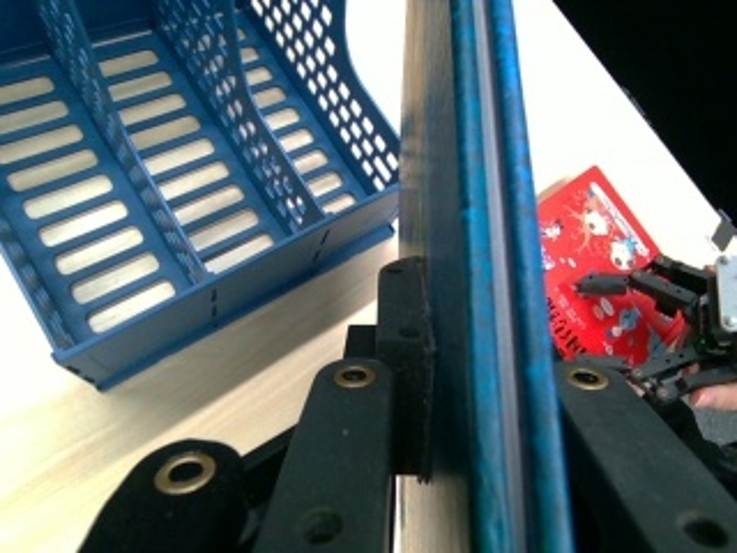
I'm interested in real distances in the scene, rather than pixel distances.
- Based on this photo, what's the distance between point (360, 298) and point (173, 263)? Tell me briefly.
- Roughly 143 mm.
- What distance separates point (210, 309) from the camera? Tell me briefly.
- Roughly 338 mm.
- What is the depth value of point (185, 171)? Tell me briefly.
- Roughly 405 mm.
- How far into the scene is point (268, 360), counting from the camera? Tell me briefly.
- It's 376 mm away.
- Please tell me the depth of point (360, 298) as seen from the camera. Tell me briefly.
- Looks like 411 mm.
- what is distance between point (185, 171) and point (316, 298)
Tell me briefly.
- I get 144 mm.
